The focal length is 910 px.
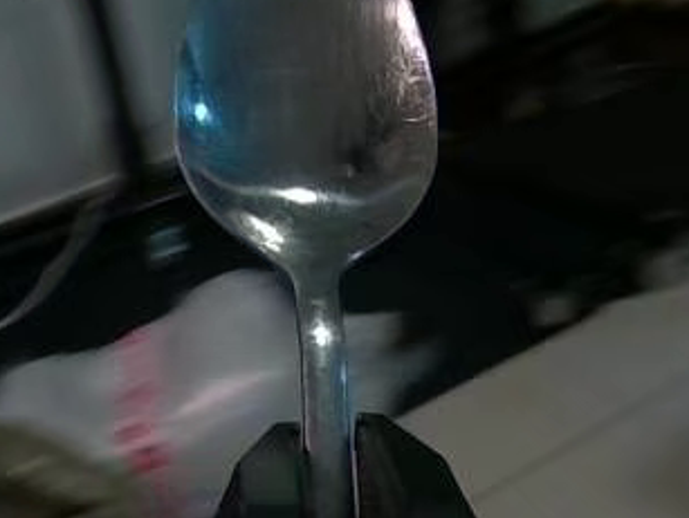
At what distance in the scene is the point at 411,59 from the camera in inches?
5.42

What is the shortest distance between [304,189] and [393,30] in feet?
0.089

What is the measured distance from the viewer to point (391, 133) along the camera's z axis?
135 millimetres

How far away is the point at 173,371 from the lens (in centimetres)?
105.2

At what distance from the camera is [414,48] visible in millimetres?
138

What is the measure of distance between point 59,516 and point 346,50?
2.235 feet

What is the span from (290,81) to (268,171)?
0.52 inches

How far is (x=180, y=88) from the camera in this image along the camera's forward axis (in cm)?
14.6

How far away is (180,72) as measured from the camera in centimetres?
14.7

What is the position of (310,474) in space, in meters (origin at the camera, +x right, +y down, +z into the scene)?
(-0.004, 0.021, 0.090)

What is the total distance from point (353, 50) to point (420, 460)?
0.066 m

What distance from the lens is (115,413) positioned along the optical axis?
3.346 ft

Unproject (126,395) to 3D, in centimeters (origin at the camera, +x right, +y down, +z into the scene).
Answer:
(-25.7, 16.0, 104.5)

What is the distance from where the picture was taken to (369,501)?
0.286ft

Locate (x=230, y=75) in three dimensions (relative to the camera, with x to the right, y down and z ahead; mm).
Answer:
(-17, -27, 135)

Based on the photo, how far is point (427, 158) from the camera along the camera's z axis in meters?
0.141
